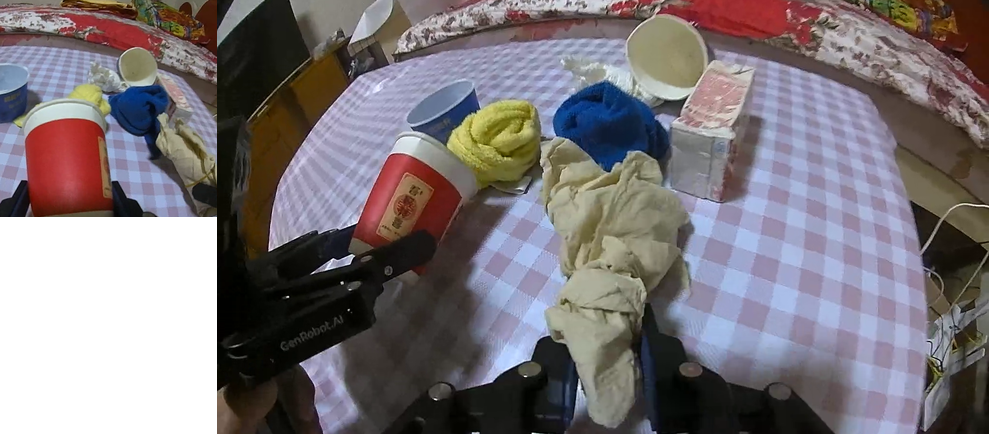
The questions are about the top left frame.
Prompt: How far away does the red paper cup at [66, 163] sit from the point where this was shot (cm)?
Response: 8.4 cm.

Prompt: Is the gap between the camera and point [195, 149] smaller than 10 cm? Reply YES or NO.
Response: NO.

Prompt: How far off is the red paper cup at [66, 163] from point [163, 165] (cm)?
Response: 14.9 cm.

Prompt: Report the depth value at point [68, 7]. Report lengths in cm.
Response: 93.9 cm.

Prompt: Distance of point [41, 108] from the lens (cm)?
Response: 10.5 cm.

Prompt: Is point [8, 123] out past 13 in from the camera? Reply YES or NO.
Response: NO.

